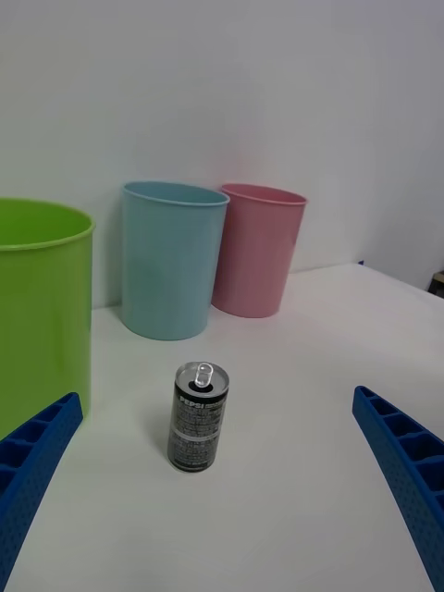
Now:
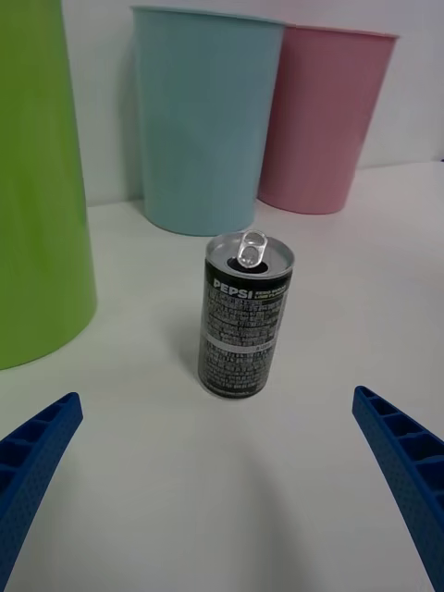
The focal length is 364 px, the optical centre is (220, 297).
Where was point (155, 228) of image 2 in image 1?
[131, 332]
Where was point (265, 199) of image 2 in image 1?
[217, 305]
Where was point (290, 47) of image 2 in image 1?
[233, 206]
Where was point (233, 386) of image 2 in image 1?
[192, 463]
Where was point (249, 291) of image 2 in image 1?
[201, 404]
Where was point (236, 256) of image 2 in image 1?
[194, 380]
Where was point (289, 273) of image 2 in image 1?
[226, 391]
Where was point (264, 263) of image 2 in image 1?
[211, 384]
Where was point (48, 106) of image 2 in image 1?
[82, 292]
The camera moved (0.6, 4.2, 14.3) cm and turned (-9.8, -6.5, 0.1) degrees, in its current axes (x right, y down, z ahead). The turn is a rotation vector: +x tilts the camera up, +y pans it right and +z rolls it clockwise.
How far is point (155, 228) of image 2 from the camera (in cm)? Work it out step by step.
Match in image 1: (131, 332)
Lens distortion: small
Corrected for the turn = (131, 332) rotated by (9.8, 6.5, -0.1) degrees = (174, 270)
Disparity in y = 270 − 228 = 42 px
Pixels from centre = 270 − 297 = -27 px
Depth = (focal length × move down − pixels from centre × move ahead) ÷ disparity = (364 × 4.2 − (-27) × 14.3) ÷ 42 = (1528.8 − (-386.1)) ÷ 42 = 1914.9 ÷ 42 = 45.6 cm
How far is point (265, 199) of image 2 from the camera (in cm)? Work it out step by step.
Match in image 1: (217, 305)
Lens distortion: small
Corrected for the turn = (217, 305) rotated by (9.8, 6.5, -0.1) degrees = (259, 242)
Disparity in y = 242 − 199 = 43 px
Pixels from centre = 242 − 297 = -55 px
Depth = (focal length × move down − pixels from centre × move ahead) ÷ disparity = (364 × 4.2 − (-55) × 14.3) ÷ 43 = (1528.8 − (-786.5)) ÷ 43 = 2315.3 ÷ 43 = 53.8 cm
